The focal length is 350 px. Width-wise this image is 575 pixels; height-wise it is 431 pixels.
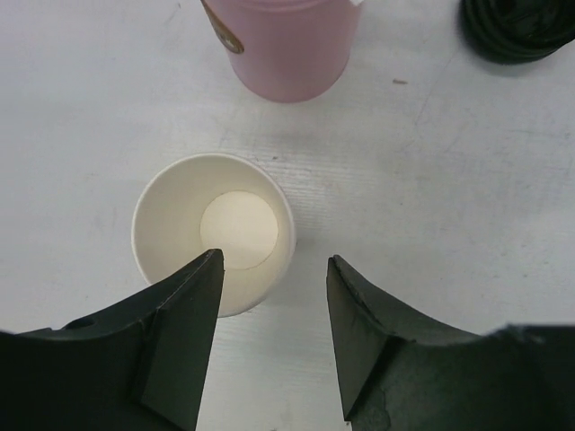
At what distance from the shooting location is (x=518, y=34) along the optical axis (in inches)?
10.24

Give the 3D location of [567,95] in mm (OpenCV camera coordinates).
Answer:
(235, -104, 292)

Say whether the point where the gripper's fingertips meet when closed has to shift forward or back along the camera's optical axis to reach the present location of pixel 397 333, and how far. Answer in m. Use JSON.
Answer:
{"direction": "back", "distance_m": 0.081}

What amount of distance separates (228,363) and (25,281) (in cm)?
19.1

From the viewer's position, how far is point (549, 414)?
0.029 meters

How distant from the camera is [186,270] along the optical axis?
0.382 ft

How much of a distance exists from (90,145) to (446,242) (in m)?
0.316

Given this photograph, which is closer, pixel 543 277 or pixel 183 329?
pixel 183 329

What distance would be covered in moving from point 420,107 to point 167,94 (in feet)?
0.709

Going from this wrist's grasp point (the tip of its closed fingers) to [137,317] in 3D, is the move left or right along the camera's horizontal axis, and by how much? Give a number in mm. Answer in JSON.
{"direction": "left", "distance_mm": 28}

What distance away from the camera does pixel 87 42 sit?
30.5cm

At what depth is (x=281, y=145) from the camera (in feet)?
0.983

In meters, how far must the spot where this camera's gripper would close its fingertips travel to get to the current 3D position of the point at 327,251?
0.154

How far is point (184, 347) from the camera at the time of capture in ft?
0.317

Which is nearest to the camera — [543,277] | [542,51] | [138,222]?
[138,222]

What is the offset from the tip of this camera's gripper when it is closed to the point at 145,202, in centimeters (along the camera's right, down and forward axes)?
(-6.2, -2.5, 1.9)

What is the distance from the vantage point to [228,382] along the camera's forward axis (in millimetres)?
301

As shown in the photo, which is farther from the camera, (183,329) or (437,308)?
(437,308)

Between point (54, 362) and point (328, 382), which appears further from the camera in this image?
point (328, 382)

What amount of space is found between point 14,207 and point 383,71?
34.0 centimetres

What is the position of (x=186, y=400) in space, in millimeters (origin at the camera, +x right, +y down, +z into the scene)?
(-28, 51, 100)

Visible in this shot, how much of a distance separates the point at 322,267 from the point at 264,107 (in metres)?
0.144

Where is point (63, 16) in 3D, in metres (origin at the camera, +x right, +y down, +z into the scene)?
(-0.195, -0.178, 0.306)

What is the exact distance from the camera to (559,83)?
0.958 ft

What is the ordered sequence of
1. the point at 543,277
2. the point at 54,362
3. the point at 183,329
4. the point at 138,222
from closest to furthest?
the point at 54,362
the point at 183,329
the point at 138,222
the point at 543,277

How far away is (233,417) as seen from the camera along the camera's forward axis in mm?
300

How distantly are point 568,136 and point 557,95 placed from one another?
0.036m
